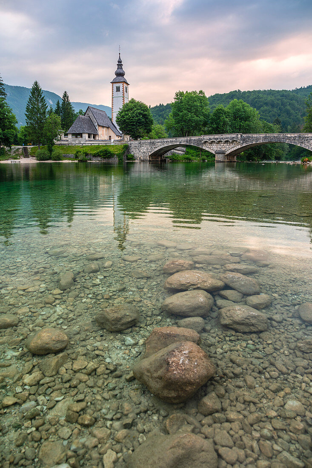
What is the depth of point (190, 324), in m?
3.623
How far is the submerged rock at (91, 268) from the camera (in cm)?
533.2
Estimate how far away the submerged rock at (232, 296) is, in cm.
428.9
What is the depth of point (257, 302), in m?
4.078
